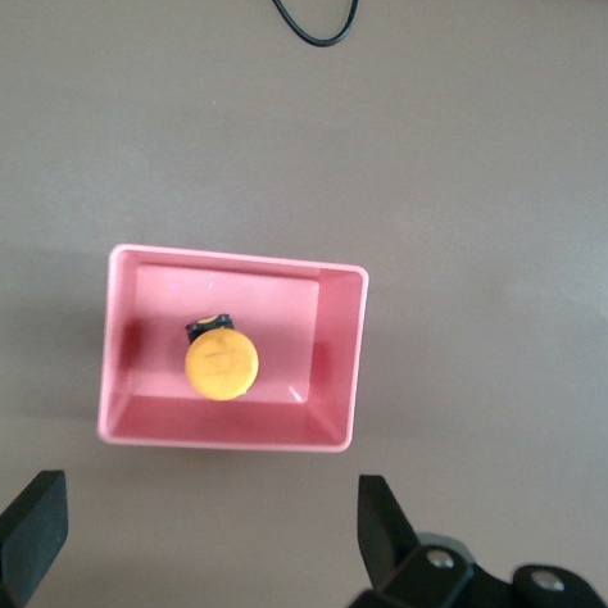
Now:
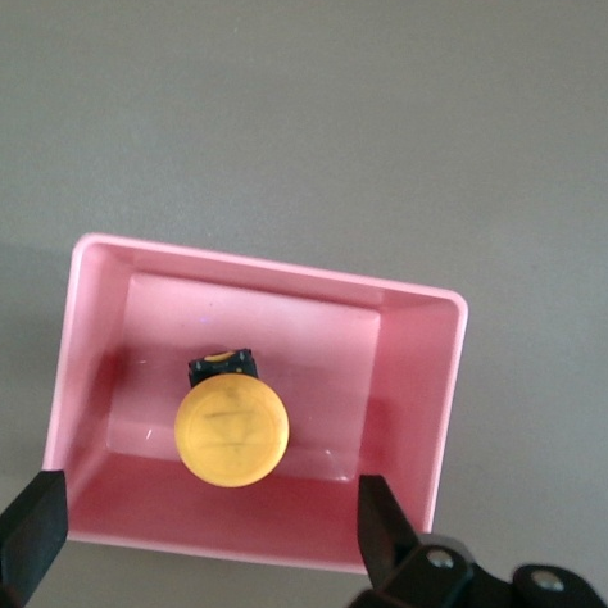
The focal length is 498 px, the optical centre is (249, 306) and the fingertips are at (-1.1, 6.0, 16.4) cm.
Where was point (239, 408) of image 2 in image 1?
[226, 349]
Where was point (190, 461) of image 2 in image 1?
[196, 385]
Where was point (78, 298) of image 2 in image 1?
[115, 288]
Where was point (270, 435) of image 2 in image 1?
[246, 365]
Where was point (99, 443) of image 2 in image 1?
[125, 389]
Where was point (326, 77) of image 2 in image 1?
[269, 112]
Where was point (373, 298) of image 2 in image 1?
[313, 272]
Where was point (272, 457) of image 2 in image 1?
[249, 378]
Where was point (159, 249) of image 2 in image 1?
[166, 251]
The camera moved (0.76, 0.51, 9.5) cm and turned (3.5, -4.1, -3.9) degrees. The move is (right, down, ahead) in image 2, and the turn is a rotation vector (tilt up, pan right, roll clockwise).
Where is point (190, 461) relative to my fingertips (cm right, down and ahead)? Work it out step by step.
Match in image 1: (196, 385)
Lens distortion: small
Without the rotation = (196, 385) rotated by (-3.5, 4.1, 3.9) degrees = (225, 413)
Shift in y = 413 - 461 = -48 px
Pixels from centre = 413 - 306 = 107 px
Depth = (focal length × move down - pixels from centre × move ahead) / shift = (498 × 0.51 - 107 × 9.5) / (-48) = (253.98 - 1016.5) / (-48) = -762.52 / (-48) = 15.9 cm
Right of the camera = (x - centre x) × depth / focal length = (190 - 249) × 15.9 / 498 = -1.9 cm
Down from the camera = (y - centre y) × depth / focal length = (461 - 306) × 15.9 / 498 = 4.9 cm
From the fingertips = (right, down, depth) - fingertips = (-1.9, 4.9, 15.9) - (-1.1, 6.0, 16.4) = (-0.8, -1.1, -0.5) cm
Is that point where the fingertips would close? maybe
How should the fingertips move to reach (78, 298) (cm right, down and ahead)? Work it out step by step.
Match in image 1: (115, 288)
Lens distortion: small
Without the rotation = (115, 288) rotated by (-3.5, 4.1, 3.9) degrees = (153, 311)
Shift in x = 153 - 78 = 75 px
Pixels from centre = 153 - 249 = -96 px
Depth = (focal length × move right - pixels from centre × move ahead) / shift = (498 × 0.76 - (-96) × 9.5) / 75 = (378.48 - (-912)) / 75 = 1290.48 / 75 = 17.2 cm
Right of the camera = (x - centre x) × depth / focal length = (78 - 249) × 17.2 / 498 = -5.9 cm
Down from the camera = (y - centre y) × depth / focal length = (298 - 306) × 17.2 / 498 = -0.3 cm
From the fingertips = (right, down, depth) - fingertips = (-5.9, -0.3, 17.2) - (-1.1, 6.0, 16.4) = (-4.8, -6.3, 0.8) cm
Is that point where the fingertips would close? no
